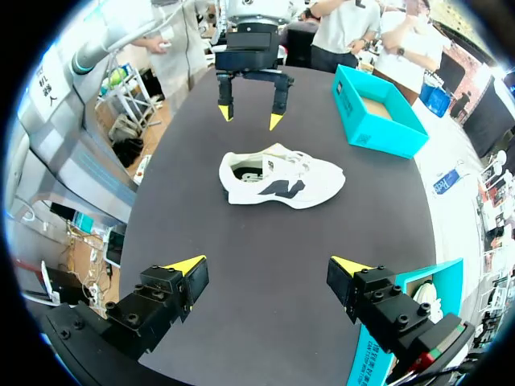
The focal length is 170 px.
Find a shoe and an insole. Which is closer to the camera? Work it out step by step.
Shoe: pixel (282, 174), depth ≈ 32.7 cm
Insole: pixel (249, 174), depth ≈ 38.1 cm
Depths: 32.7 < 38.1
Answer: shoe
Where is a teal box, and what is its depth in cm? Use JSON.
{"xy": [401, 136], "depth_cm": 39.6}
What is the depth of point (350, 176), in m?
0.438
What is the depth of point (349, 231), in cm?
37.4
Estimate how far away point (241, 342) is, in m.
0.266
